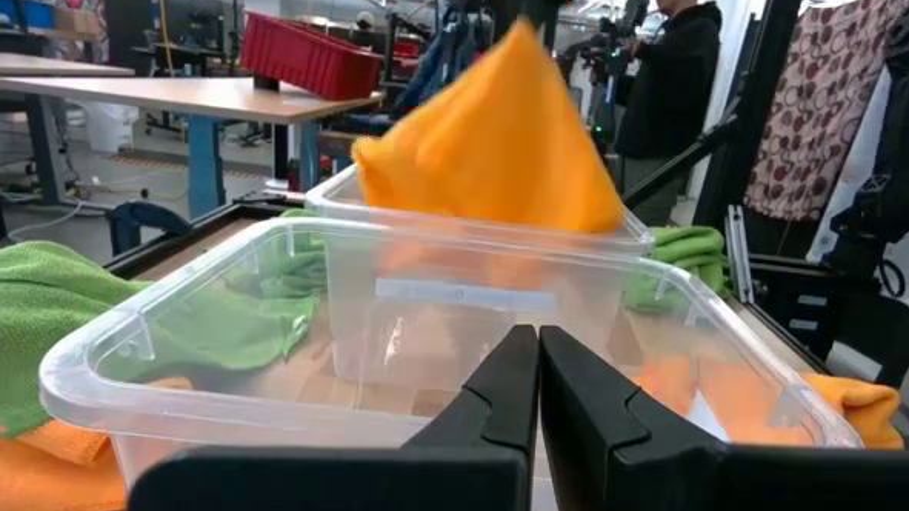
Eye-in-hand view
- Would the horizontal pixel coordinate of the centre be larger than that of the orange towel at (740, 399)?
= no
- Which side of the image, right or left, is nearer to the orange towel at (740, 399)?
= right
